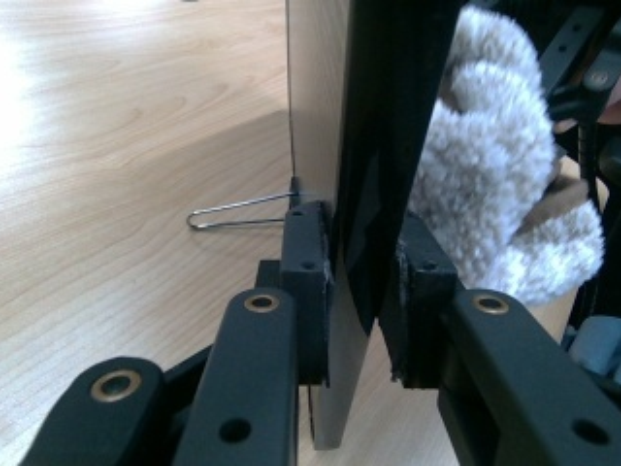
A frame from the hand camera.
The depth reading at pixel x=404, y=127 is six centimetres.
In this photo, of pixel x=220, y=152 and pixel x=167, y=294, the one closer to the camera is pixel x=167, y=294.
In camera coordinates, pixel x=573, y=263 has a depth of fourteen centimetres.
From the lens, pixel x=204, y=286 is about twenty-five centimetres away.
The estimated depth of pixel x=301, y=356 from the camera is eight centimetres.
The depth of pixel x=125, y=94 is thirty-three centimetres.
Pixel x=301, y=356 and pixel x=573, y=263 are eleven centimetres apart.
